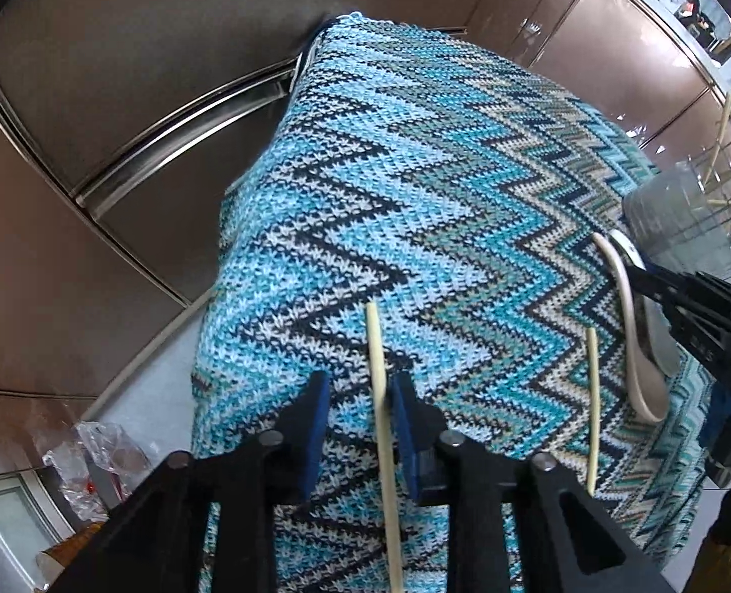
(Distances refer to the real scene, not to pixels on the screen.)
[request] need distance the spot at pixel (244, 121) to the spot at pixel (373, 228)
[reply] 0.205 metres
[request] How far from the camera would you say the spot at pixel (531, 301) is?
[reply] 0.155 metres
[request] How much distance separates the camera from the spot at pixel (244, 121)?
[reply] 0.244 metres
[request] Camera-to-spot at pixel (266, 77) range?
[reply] 0.221 metres
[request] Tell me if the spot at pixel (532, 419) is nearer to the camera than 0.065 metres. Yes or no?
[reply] No
